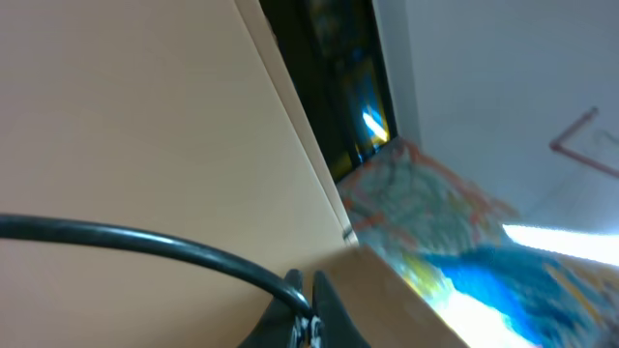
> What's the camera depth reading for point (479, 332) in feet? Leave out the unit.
6.7
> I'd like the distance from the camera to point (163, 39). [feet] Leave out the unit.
1.4
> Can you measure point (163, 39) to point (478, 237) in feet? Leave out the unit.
8.2
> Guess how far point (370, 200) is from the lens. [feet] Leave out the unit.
9.4
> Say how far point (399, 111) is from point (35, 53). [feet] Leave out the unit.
8.9
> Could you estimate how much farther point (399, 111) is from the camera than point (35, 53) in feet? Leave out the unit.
8.0
